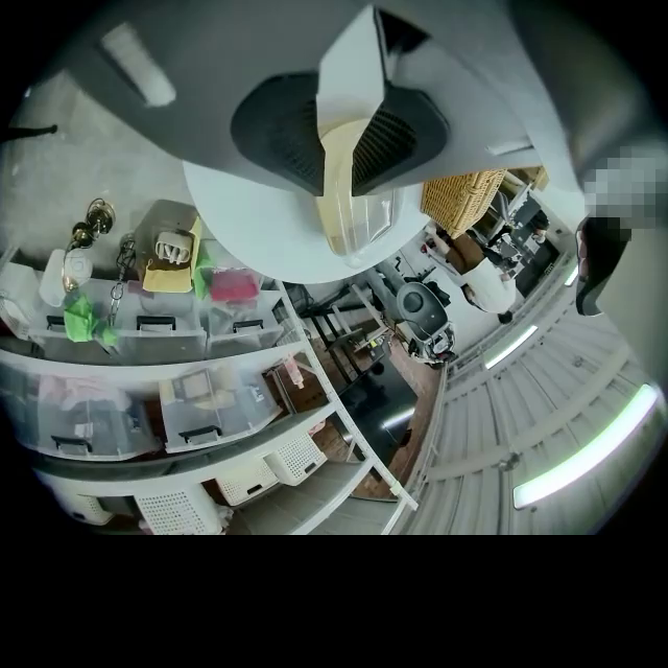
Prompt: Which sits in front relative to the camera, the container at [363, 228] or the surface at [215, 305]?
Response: the container at [363, 228]

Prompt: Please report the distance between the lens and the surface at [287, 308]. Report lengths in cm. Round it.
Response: ~107 centimeters

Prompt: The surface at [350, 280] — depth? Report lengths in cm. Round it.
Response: ~192 centimeters

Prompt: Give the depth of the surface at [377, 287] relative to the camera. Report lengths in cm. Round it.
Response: ~155 centimeters

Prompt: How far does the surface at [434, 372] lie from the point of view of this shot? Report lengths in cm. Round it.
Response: ~290 centimeters

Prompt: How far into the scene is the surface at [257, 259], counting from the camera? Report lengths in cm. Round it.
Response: ~22 centimeters

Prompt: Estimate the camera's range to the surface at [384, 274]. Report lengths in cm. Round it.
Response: ~162 centimeters

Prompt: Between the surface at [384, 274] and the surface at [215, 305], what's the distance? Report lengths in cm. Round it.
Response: ~146 centimeters

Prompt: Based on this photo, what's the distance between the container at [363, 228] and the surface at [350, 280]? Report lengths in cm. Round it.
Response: ~172 centimeters

